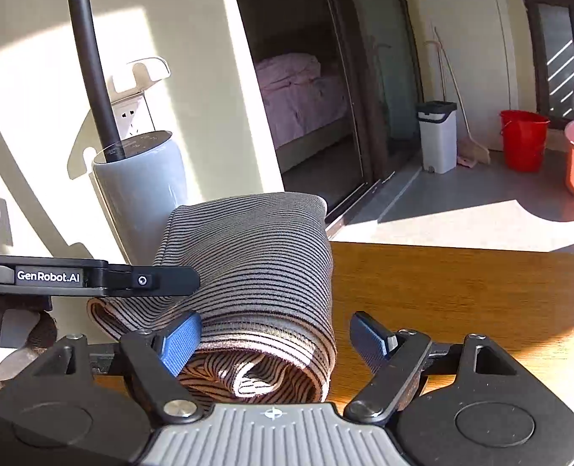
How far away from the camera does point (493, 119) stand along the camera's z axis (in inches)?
67.80

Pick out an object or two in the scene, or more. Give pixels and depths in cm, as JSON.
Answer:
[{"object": "wooden counter", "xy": [461, 293], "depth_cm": 23.0}, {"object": "red bucket", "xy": [523, 140], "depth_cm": 142.8}]

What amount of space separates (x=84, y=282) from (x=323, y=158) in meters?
2.077

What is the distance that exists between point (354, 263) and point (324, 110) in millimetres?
2026

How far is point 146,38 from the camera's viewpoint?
0.495 meters

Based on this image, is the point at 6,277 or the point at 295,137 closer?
the point at 6,277

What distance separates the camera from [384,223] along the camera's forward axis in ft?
4.438

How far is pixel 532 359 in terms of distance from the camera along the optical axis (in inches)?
6.12

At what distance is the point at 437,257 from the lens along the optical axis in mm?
276

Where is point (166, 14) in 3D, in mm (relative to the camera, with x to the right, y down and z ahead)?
(-245, -462, 509)

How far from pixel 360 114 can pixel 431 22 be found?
41.78 inches

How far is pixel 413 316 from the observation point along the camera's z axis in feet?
0.736

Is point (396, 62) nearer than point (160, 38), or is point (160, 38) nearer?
point (160, 38)

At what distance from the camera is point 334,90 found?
214.5cm

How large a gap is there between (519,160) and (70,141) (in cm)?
211.0

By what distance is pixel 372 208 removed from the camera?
4.790 feet

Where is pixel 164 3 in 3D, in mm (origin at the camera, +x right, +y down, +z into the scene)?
(-249, -487, 497)

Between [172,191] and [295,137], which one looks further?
[295,137]
